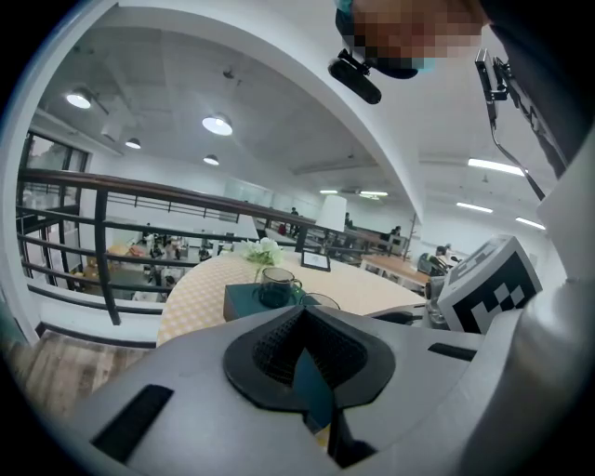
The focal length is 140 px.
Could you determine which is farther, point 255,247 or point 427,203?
point 427,203

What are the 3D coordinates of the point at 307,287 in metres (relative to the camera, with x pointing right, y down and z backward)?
(0.025, 0.170, -0.437)

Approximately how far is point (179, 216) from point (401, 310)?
215.56 inches

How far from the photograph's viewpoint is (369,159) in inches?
129.58

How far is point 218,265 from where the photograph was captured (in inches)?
16.25

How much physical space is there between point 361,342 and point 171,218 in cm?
550.8

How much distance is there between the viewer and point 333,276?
0.60 metres

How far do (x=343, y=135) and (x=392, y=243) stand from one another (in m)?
2.75

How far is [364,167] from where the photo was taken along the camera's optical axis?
150.55 inches

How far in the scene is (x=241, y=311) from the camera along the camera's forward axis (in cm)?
17.2

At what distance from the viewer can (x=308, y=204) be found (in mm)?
6072

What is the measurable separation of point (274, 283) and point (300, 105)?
318.2 cm

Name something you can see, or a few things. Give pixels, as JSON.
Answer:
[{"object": "dark railing", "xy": [112, 195]}]

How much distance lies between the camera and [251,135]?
11.080ft

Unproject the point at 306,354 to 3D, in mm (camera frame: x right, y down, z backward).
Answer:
(8, 137, -131)

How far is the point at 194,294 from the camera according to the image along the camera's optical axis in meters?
0.25

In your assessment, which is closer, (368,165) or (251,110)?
(251,110)

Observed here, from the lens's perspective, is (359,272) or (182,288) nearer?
(182,288)
